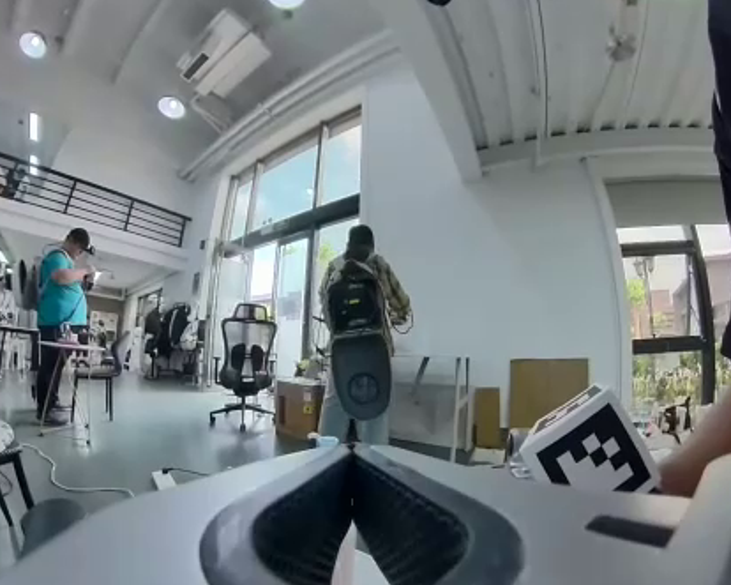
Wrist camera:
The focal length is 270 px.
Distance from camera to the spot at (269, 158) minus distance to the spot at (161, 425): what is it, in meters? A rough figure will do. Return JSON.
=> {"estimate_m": 2.9}
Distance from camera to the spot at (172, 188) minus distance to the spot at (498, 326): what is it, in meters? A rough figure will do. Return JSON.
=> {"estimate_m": 2.7}
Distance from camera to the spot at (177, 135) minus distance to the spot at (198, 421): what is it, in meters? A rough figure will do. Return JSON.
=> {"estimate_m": 2.6}
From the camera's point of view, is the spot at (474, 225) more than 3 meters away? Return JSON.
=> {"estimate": false}
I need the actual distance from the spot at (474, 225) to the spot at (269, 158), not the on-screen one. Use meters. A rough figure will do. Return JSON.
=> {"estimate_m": 4.1}
